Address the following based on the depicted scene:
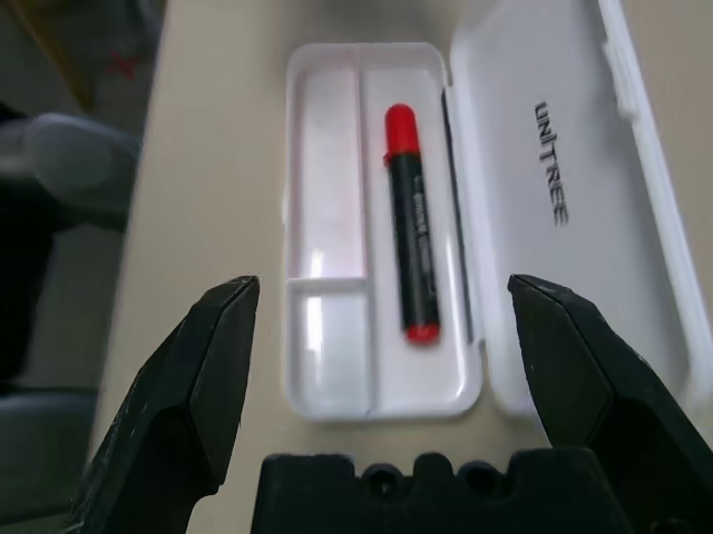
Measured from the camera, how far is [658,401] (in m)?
0.073

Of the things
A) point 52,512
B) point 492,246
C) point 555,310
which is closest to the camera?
point 555,310

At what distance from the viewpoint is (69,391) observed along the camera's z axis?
0.352 m

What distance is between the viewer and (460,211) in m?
0.213

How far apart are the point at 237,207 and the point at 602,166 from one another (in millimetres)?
164

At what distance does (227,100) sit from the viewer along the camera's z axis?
24.9 cm

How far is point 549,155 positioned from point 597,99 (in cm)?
2.6

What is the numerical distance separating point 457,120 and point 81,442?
1.153 ft

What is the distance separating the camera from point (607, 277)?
143mm

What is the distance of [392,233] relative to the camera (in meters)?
0.218

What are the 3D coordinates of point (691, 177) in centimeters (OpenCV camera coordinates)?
(17.9, -4.7, 22.7)

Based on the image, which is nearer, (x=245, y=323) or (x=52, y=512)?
(x=245, y=323)

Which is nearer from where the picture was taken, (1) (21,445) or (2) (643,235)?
(2) (643,235)

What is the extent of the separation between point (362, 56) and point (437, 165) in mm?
82

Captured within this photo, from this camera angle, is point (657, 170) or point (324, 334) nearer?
point (657, 170)

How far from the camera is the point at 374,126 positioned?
23.8cm

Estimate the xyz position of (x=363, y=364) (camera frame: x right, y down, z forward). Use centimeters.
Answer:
(0.7, 4.4, 19.9)

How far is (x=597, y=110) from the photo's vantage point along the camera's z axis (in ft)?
0.506

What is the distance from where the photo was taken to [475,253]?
205 millimetres

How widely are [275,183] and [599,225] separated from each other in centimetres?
15.3

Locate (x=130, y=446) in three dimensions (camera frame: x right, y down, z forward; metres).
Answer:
(-0.034, 0.028, 0.068)

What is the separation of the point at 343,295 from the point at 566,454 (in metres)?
0.152

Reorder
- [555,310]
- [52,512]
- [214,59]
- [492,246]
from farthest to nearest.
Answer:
1. [52,512]
2. [214,59]
3. [492,246]
4. [555,310]
